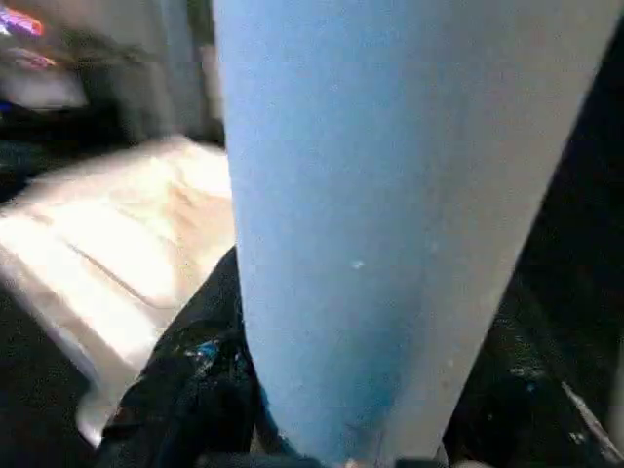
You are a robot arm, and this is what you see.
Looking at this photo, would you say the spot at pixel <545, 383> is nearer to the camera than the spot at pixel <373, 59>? no
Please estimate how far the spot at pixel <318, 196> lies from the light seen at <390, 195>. Estimated: 9 mm.
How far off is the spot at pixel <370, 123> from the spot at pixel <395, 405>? About 48 mm apart.
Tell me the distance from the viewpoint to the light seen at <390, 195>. I'd say 46 mm.
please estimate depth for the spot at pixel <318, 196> 48 mm.
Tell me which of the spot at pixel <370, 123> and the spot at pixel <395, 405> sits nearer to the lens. the spot at pixel <370, 123>
